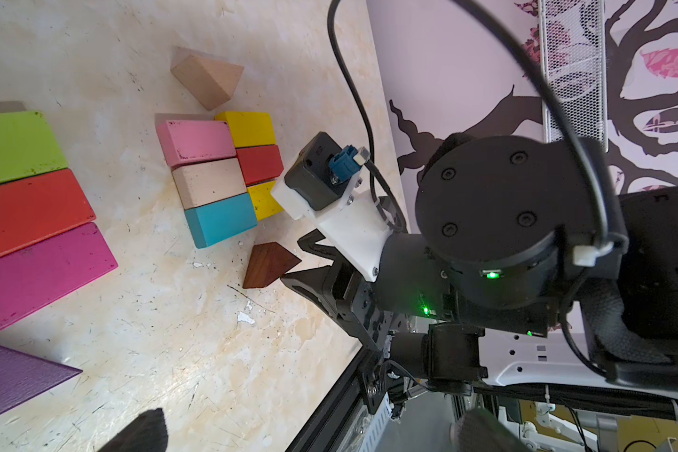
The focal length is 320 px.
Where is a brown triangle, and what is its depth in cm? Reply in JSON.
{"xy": [273, 260], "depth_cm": 29.2}
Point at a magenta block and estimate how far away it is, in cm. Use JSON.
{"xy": [16, 284], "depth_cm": 15.3}
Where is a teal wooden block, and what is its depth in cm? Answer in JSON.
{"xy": [220, 219], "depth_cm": 25.7}
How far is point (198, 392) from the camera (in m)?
0.242
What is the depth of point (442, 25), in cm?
63.1
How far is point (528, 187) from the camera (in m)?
0.129
